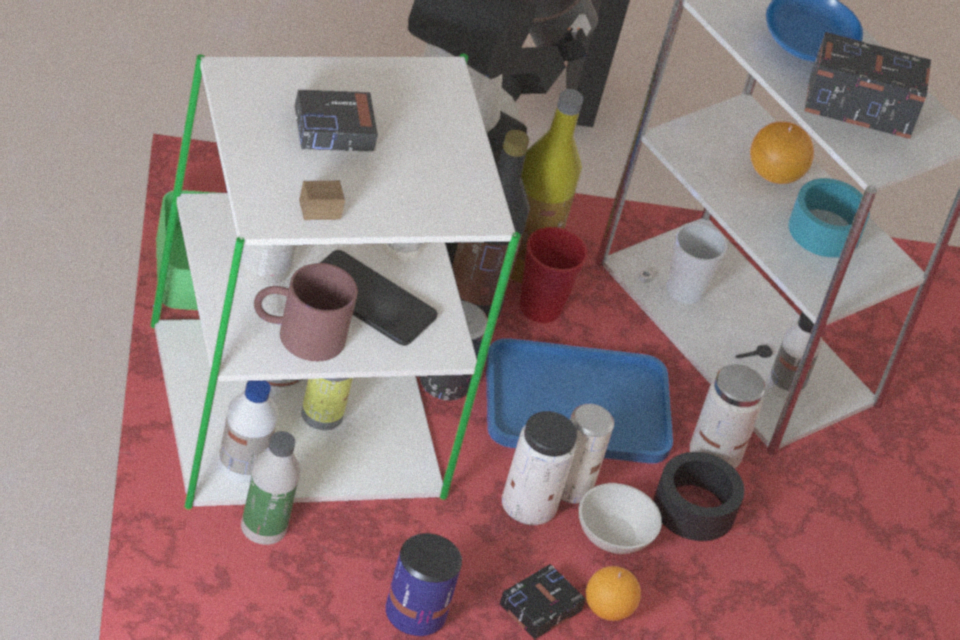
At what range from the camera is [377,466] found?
4.14m

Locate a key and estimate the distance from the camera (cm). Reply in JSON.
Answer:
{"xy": [758, 351], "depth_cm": 440.2}

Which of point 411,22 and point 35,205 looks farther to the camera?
point 35,205

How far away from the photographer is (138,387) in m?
4.17

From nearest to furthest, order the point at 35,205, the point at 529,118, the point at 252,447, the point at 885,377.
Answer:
the point at 252,447
the point at 885,377
the point at 35,205
the point at 529,118

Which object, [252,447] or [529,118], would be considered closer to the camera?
[252,447]

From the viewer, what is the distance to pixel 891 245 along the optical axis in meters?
4.25

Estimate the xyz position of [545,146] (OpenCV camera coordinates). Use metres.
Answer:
(0.083, -0.220, 4.280)

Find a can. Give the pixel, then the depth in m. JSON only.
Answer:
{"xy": [587, 450], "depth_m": 4.099}

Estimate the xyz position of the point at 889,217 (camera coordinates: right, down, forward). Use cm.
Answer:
(70.2, -17.6, 578.1)

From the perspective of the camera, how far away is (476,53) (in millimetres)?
4111

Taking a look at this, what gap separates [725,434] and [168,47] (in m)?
1.85

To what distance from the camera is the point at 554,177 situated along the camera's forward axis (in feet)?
14.07

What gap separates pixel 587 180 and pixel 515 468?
1.67 metres

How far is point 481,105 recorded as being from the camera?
4.22m

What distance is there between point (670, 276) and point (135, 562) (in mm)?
866

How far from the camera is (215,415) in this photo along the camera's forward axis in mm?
4152

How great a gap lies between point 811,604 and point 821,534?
11.7cm

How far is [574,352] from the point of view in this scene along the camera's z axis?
433.9cm
